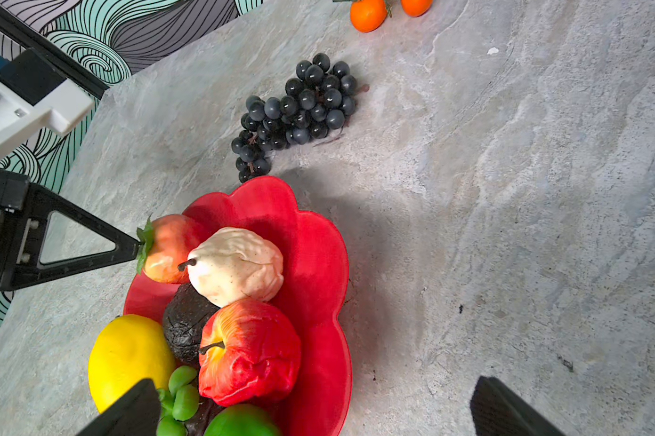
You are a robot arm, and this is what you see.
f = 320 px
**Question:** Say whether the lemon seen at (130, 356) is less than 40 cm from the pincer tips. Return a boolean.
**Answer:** True

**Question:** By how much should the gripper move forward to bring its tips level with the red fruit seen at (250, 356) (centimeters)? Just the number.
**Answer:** 8.5

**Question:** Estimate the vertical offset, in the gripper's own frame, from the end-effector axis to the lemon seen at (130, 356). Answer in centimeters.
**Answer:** 12.1 down

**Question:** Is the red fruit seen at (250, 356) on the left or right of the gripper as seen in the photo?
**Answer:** left

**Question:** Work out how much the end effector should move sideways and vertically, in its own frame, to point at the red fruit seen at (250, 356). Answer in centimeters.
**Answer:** 4.1 to the left, 8.3 down

